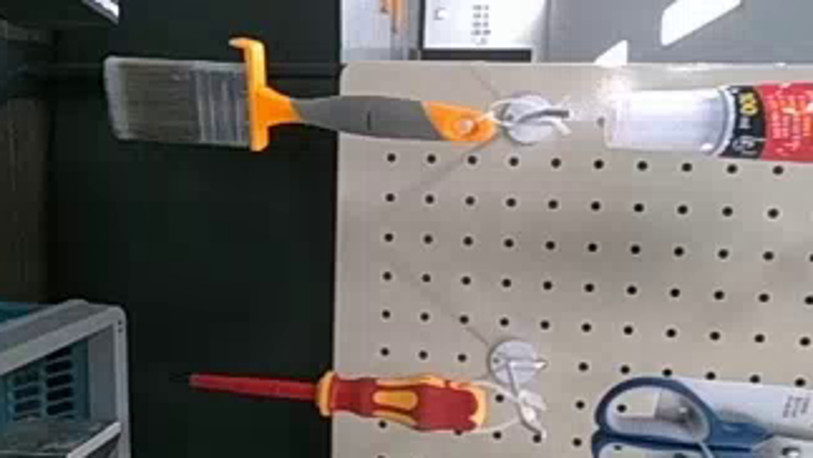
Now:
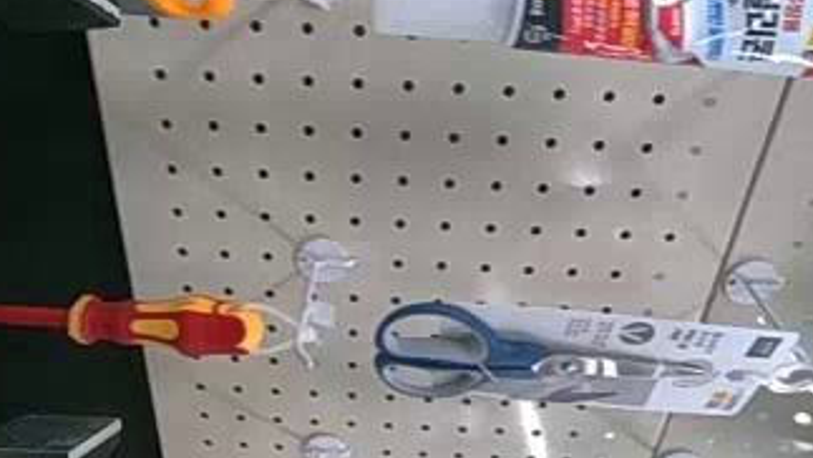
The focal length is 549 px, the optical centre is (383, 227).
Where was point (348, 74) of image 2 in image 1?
[545, 196]
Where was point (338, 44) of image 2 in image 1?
[538, 173]
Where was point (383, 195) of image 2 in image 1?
[572, 300]
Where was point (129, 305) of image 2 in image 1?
[370, 380]
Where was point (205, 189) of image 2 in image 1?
[413, 294]
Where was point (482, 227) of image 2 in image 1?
[663, 332]
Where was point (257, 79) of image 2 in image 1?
[469, 200]
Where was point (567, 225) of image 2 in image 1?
[745, 330]
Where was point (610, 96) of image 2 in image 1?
[774, 213]
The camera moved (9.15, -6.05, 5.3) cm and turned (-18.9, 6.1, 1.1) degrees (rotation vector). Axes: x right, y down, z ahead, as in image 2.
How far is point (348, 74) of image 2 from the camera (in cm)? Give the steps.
Same point in image 1: (545, 196)
Lens distortion: small
Without the rotation = (545, 196) rotated by (18.9, -6.1, -1.1) degrees = (490, 4)
Shift in x = 490 − 348 = 142 px
Pixels from centre = 490 − 383 = 107 px
Depth = (focal length × move right − pixels from centre × move ahead) ÷ shift = (549 × 9.15 − 107 × 5.3) ÷ 142 = (5023.35 − 567.1) ÷ 142 = 4456.25 ÷ 142 = 31.4 cm
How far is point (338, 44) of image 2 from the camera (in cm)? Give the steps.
Same point in image 1: (538, 173)
Lens distortion: small
Without the rotation = (538, 173) rotated by (18.9, -6.1, -1.1) degrees = (484, -22)
Shift in x = 484 − 338 = 146 px
Pixels from centre = 484 − 383 = 101 px
Depth = (focal length × move right − pixels from centre × move ahead) ÷ shift = (549 × 9.15 − 101 × 5.3) ÷ 146 = (5023.35 − 535.3) ÷ 146 = 4488.05 ÷ 146 = 30.7 cm
